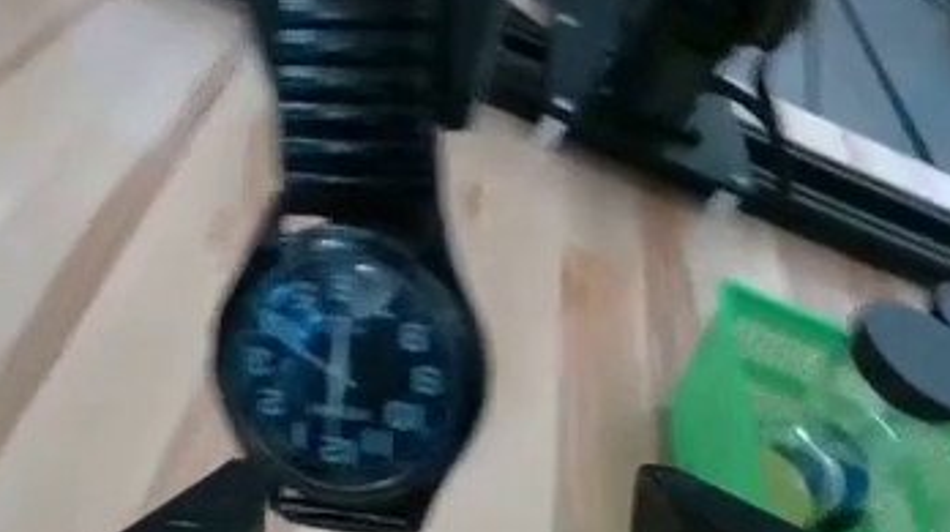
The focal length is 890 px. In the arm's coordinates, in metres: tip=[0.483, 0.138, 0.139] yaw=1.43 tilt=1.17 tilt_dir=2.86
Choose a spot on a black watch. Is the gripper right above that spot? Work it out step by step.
Black watch: pixel (342, 372)
Going straight down, the gripper lands at: (432, 525)
Gap right in the image ≈ -0.017 m
Gap up in the image ≈ 0.011 m
Image right, in the arm's axes = (cos(yaw), sin(yaw)) = (cos(1.43), sin(1.43)) = (0.140, 0.990)
Image up, in the arm's axes = (-sin(yaw), cos(yaw)) = (-0.990, 0.140)
Move = gap right × image right + gap up × image up = -0.017 × (0.140, 0.990) + 0.011 × (-0.990, 0.140) = (-0.013, -0.015) m
Target = tip + move = (0.483, 0.138) + (-0.013, -0.015) = (0.470, 0.123) m
Length of the move = √((-0.013)² + (-0.015)²) = 0.01985 m
Lined up (within 0.02 m)? 0.01985 < 0.02, so yes
